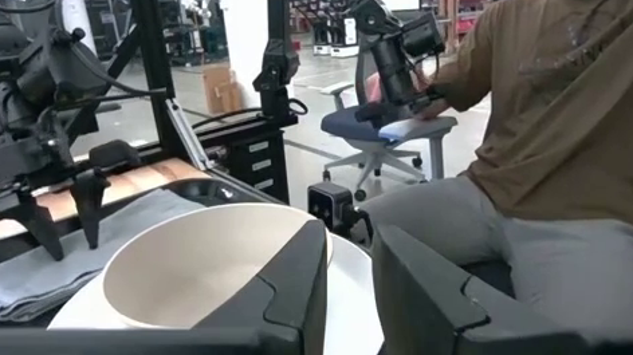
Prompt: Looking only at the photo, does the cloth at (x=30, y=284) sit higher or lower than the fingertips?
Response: Lower

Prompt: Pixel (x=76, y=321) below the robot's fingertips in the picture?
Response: Yes

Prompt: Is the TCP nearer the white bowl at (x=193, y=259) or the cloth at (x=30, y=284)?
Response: The white bowl

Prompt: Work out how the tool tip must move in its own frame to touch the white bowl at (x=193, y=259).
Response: Left: 11.5 cm / down: 15.8 cm / forward: 23.8 cm

